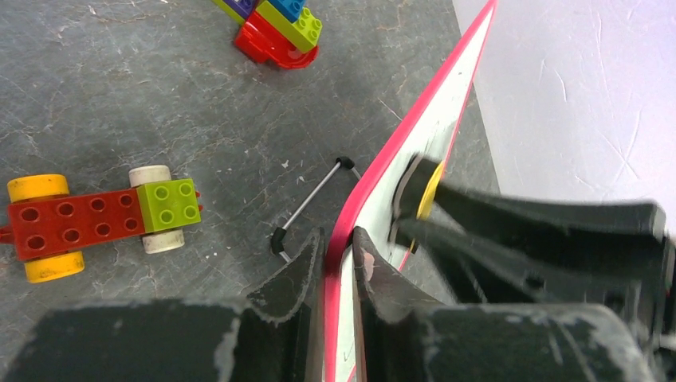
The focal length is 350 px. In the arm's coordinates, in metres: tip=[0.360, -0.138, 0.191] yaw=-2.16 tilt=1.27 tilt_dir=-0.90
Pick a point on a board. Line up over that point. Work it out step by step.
Board: pixel (371, 198)
Spot straight below the gripper: (183, 257)
Offset right in the picture ~ 0.005 m
Offset up in the picture ~ 0.014 m
Picture right, in the arm's axes = (cos(yaw), sin(yaw)) = (cos(-2.16), sin(-2.16)) = (-0.556, -0.831)
Picture up, in the arm's axes = (-sin(yaw), cos(yaw)) = (0.831, -0.556)
Move = offset right * picture right + offset up * picture up = 0.005 * (-0.556, -0.831) + 0.014 * (0.831, -0.556) = (0.009, -0.012) m
Target = tip + move = (0.360, -0.138) + (0.009, -0.012) = (0.369, -0.150) m
Length of the move = sqrt(0.009**2 + (-0.012)**2) = 0.015 m
Lined up to begin with (within 0.02 m)? 0.015 < 0.02, so yes
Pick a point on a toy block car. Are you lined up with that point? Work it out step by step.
Toy block car: pixel (62, 223)
Spot straight below the gripper: (183, 257)
Offset right in the picture ~ -0.083 m
Offset up in the picture ~ 0.014 m
Picture right, in the arm's axes = (cos(yaw), sin(yaw)) = (cos(-2.16), sin(-2.16)) = (-0.556, -0.831)
Picture up, in the arm's axes = (-sin(yaw), cos(yaw)) = (0.831, -0.556)
Move = offset right * picture right + offset up * picture up = -0.083 * (-0.556, -0.831) + 0.014 * (0.831, -0.556) = (0.058, 0.061) m
Target = tip + move = (0.360, -0.138) + (0.058, 0.061) = (0.418, -0.077) m
Length of the move = sqrt(0.058**2 + 0.061**2) = 0.084 m
Lined up (within 0.02 m)? 0.084 >= 0.02, so no
